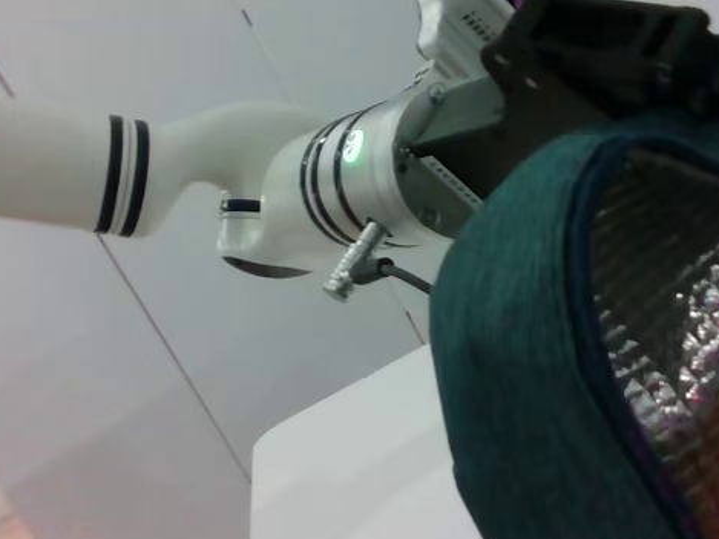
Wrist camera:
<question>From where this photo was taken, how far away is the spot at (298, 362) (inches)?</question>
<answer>about 60 in</answer>
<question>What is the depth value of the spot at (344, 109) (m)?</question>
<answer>about 1.44 m</answer>
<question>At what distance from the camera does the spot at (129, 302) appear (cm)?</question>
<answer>about 149 cm</answer>
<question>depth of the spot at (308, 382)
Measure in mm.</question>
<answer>about 1524 mm</answer>
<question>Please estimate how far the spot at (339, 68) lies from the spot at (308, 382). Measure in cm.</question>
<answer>about 51 cm</answer>
